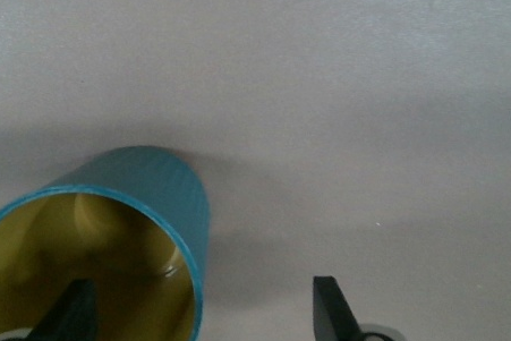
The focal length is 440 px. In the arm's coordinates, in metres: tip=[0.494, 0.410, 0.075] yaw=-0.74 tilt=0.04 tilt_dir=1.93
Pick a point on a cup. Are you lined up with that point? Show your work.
Cup: pixel (152, 192)
Going straight down, the gripper lands at: (204, 290)
Offset right in the picture ≈ -0.016 m
Offset up in the picture ≈ 0.040 m
Picture right, in the arm's axes = (cos(yaw), sin(yaw)) = (cos(-0.74), sin(-0.74)) = (0.738, -0.674)
Picture up, in the arm's axes = (-sin(yaw), cos(yaw)) = (0.674, 0.738)
Move = offset right × picture right + offset up × picture up = -0.016 × (0.738, -0.674) + 0.040 × (0.674, 0.738) = (0.015, 0.040) m
Goal = tip + move = (0.494, 0.410) + (0.015, 0.040) = (0.509, 0.450) m
Distance to move = √(0.015² + 0.040²) = 0.043 m
Lined up (within 0.02 m)? 0.043 ≥ 0.02, so no
